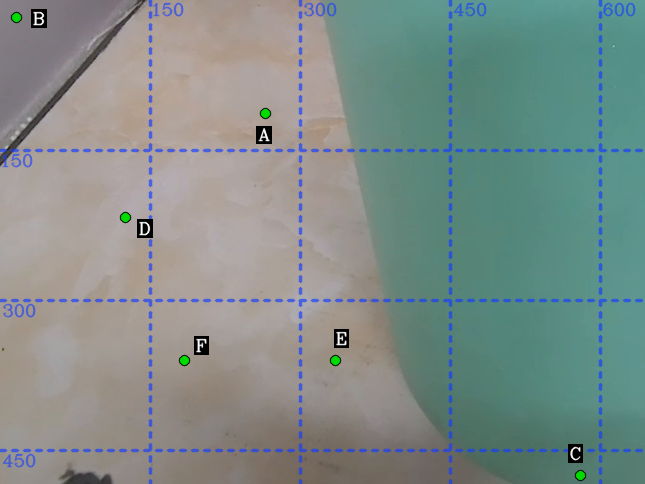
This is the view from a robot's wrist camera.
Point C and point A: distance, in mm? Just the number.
189
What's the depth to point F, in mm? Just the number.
216
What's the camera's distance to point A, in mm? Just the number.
282
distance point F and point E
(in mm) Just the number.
50
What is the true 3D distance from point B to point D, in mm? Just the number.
174
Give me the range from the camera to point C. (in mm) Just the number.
160
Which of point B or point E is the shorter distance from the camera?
point E
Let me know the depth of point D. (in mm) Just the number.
256
